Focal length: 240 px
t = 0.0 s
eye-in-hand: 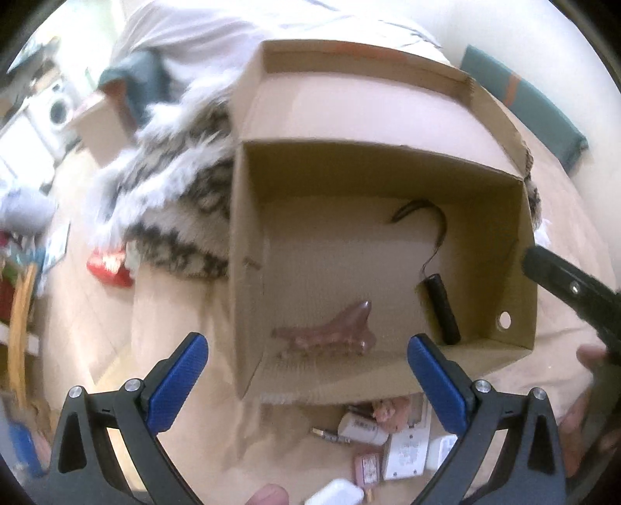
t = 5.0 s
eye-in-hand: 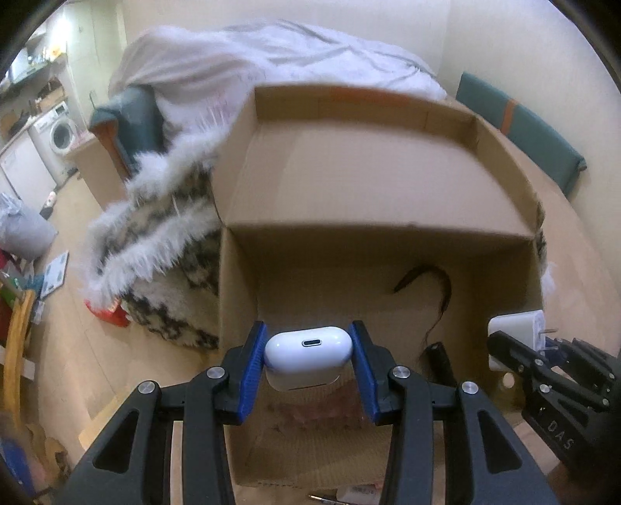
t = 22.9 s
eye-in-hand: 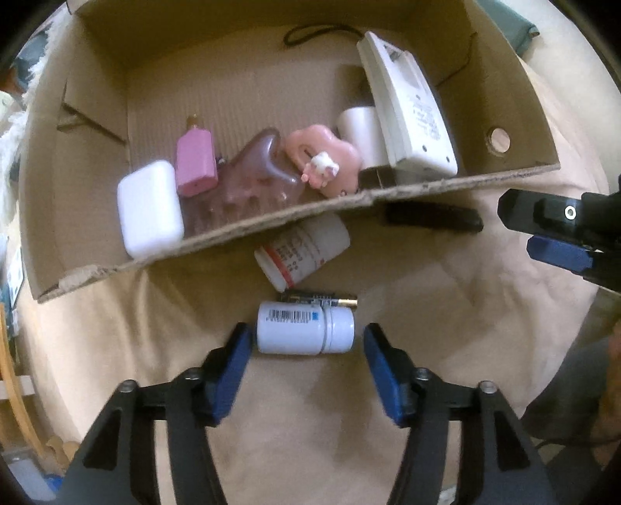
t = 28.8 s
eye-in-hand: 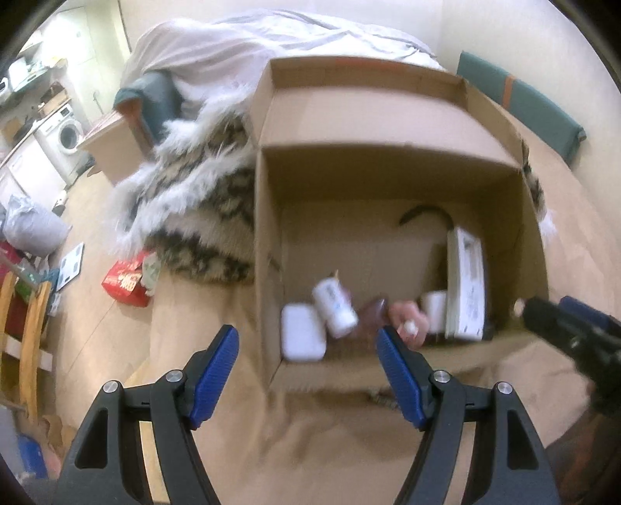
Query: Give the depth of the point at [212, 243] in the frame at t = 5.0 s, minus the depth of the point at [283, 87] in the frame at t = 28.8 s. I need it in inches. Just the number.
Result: -2.2
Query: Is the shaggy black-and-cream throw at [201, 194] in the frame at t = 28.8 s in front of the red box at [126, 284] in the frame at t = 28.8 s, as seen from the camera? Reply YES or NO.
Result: YES
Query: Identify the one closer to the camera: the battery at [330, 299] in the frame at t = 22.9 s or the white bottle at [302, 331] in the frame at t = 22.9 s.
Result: white bottle
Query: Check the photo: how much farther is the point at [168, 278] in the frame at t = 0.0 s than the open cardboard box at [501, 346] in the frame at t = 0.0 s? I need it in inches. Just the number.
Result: 2.7
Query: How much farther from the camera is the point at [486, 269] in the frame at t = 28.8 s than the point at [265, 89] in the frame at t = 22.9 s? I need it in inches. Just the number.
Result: 4.4
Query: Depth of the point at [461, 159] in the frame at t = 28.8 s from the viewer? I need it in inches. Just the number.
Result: 7.0
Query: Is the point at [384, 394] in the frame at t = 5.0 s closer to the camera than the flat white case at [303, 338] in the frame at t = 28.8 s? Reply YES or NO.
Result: YES
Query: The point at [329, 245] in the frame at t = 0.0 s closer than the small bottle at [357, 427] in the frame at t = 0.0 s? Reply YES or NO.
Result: NO
